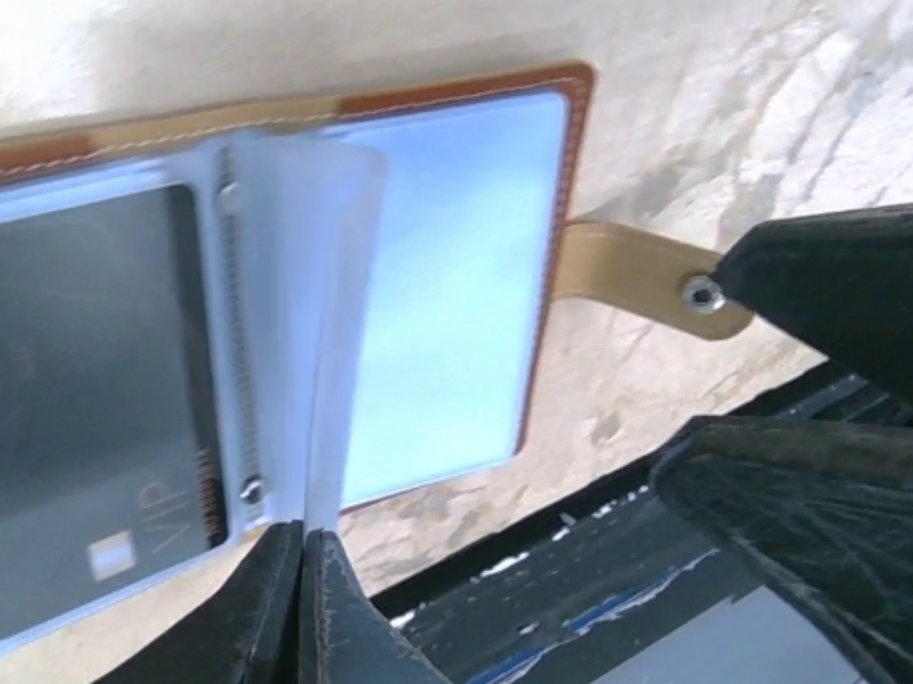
<question>Give me the side offset to the dark card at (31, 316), measured from the fingertips. Report lengths in centimetres. No need to be exact.</question>
<answer>5 centimeters left</answer>
<question>Are the gripper fingertips closer than 4 centimeters to the card holder at (108, 344)?</question>
<answer>no</answer>
<question>Along the approach axis only, how far from the fingertips to the dark card, in centimetres? No need to be exact.</question>
<answer>2 centimeters</answer>
